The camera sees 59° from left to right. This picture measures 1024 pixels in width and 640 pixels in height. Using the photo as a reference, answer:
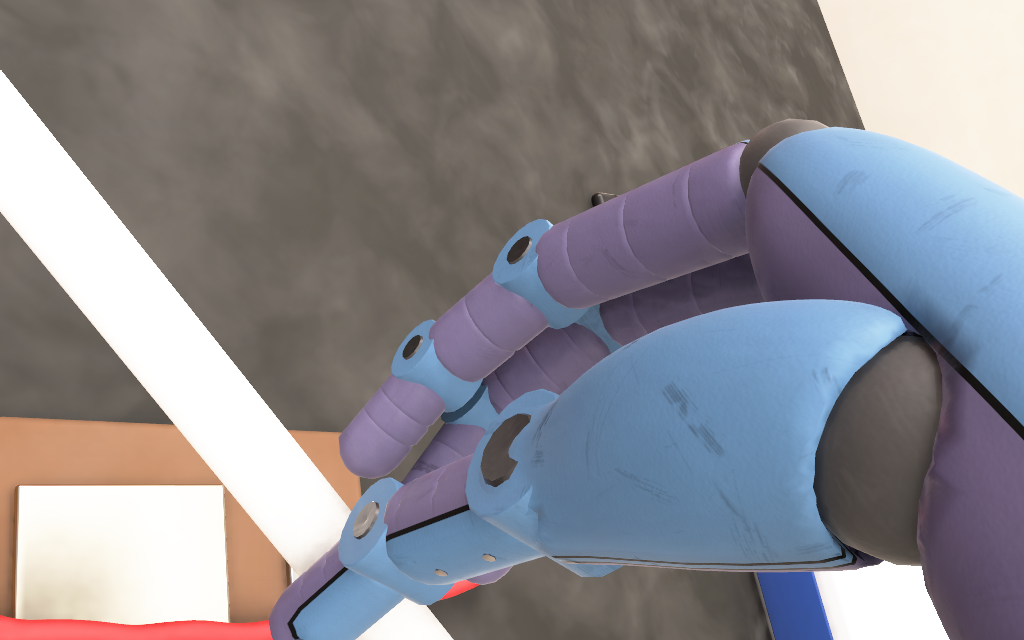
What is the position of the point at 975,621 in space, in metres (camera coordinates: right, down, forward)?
(0.036, 0.024, 0.071)

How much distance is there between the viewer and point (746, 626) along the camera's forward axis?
46.8cm

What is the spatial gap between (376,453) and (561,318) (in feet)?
0.15

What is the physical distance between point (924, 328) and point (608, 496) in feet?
0.13

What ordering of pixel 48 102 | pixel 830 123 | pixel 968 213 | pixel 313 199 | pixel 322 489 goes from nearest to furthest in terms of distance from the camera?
1. pixel 968 213
2. pixel 322 489
3. pixel 48 102
4. pixel 313 199
5. pixel 830 123

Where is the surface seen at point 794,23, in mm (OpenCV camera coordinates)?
(262, -275, 839)

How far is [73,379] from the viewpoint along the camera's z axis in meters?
0.27

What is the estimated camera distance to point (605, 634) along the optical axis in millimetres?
394

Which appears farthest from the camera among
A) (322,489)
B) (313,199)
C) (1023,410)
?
(313,199)

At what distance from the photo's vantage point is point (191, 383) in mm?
170

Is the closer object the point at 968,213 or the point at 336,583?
the point at 968,213

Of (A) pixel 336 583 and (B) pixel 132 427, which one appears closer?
(A) pixel 336 583

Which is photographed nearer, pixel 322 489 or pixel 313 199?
pixel 322 489

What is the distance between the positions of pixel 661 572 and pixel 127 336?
0.33 metres

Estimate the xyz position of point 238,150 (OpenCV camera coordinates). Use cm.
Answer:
(-10.4, -6.4, 34.3)

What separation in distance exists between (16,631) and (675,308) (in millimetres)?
181

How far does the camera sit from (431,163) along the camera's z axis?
1.371 ft

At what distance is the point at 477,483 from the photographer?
131 millimetres

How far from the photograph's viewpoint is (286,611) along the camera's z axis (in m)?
0.16

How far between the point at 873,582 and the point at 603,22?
369 millimetres

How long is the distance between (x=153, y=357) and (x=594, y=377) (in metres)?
0.10

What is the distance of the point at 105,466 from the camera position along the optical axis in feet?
0.86

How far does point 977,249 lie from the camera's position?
8.8 cm
